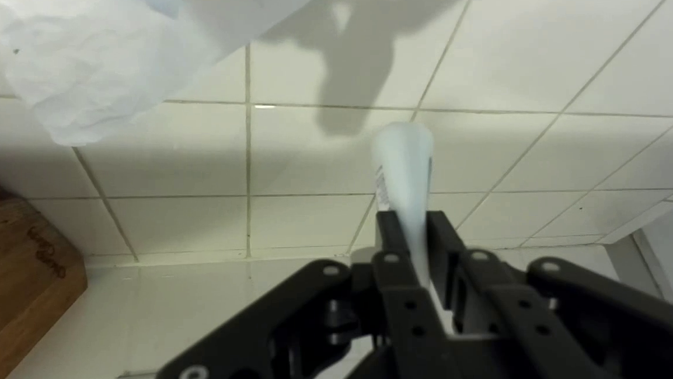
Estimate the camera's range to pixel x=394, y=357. Approx. 8.1 cm
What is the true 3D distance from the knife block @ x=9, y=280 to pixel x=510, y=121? Approx. 37.3 cm
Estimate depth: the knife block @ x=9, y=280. Approx. 30.0 cm
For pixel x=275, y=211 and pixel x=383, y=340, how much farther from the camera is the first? Approx. 29.1 cm
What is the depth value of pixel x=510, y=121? Approx. 30.9 cm
